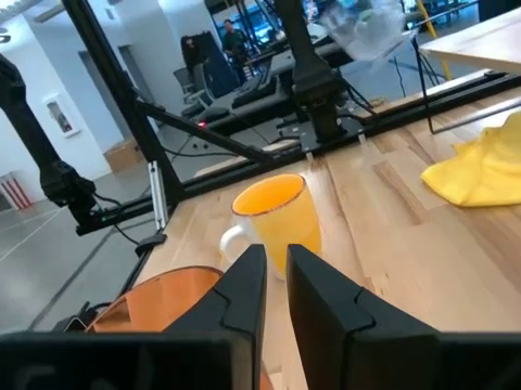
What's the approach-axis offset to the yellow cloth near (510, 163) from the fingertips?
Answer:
0.305 m from the fingertips.
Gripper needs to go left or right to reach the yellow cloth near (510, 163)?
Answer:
From what I can see, right.
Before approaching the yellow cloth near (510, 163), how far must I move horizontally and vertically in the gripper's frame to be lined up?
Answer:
You'd move 0.299 m to the right and 0.052 m down.
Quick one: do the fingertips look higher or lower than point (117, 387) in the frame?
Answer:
The fingertips are higher in the frame.
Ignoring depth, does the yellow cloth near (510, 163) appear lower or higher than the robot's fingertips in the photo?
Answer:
In the photo, the yellow cloth near (510, 163) appears higher than the robot's fingertips.
